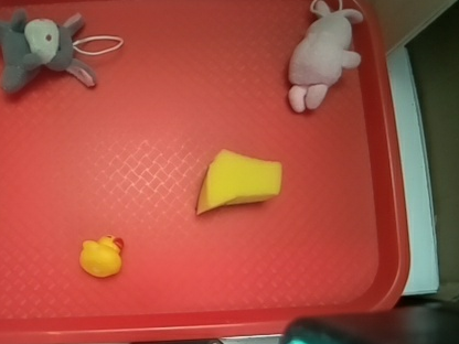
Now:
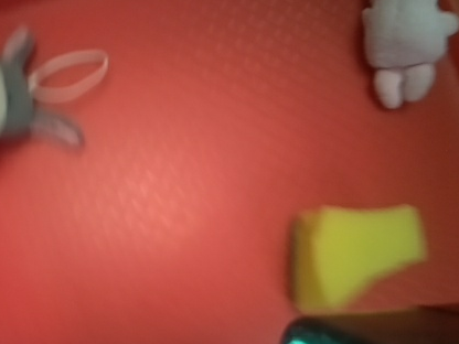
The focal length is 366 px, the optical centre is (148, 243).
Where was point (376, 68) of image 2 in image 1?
[293, 84]
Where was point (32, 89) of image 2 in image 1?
[75, 47]
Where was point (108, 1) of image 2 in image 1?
[135, 8]
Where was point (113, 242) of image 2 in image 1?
[96, 146]
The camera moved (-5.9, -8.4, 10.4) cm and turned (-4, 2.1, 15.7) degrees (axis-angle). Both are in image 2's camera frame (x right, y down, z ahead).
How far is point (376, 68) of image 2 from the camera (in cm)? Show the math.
In image 1: (293, 84)
Lens distortion: too large to triangulate
Estimated depth ~ 19.4 cm
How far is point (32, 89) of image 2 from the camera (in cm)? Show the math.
In image 1: (75, 47)
Lens distortion: too large to triangulate
Estimated depth ~ 19.0 cm
